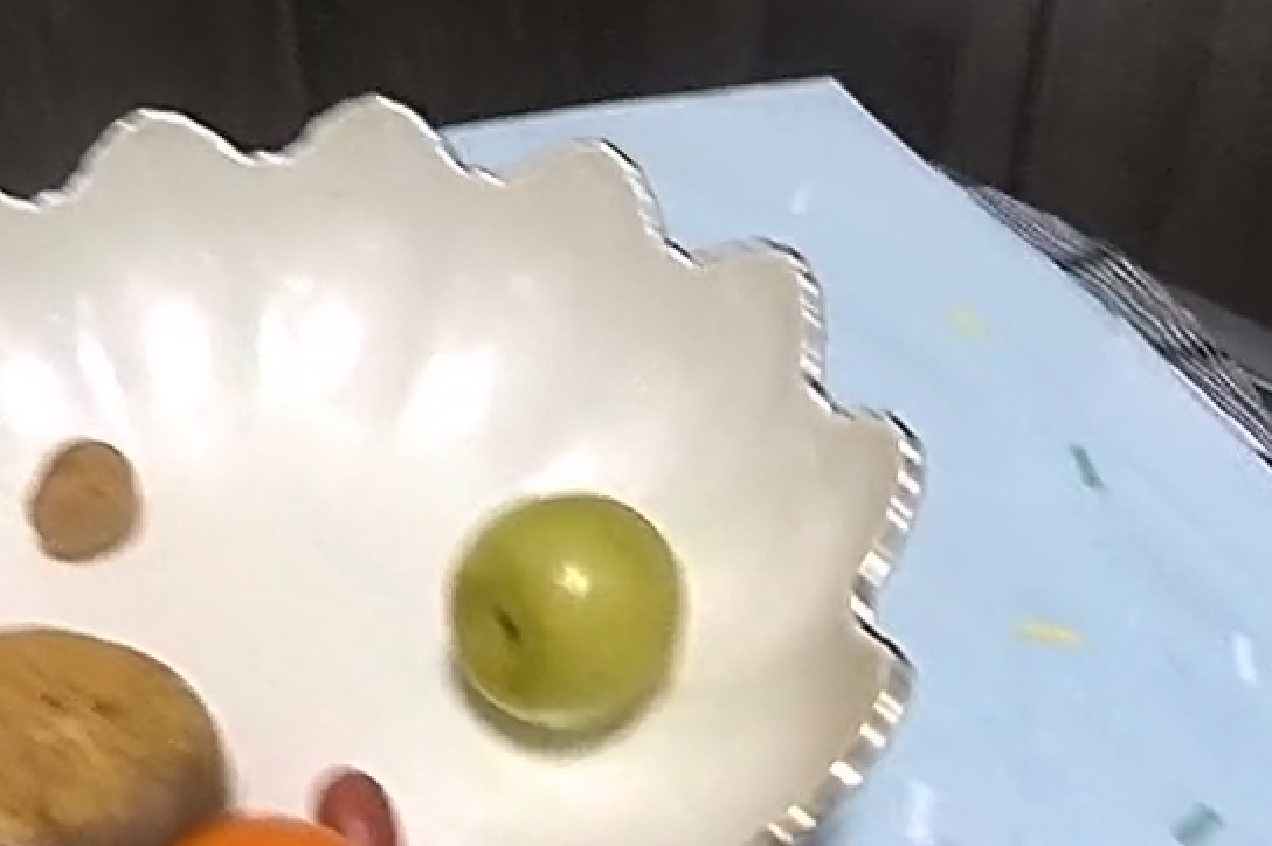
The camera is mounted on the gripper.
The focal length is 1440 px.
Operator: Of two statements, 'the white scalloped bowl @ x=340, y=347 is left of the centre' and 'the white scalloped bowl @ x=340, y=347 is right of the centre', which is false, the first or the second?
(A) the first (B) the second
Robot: B
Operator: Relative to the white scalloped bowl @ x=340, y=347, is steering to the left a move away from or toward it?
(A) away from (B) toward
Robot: B
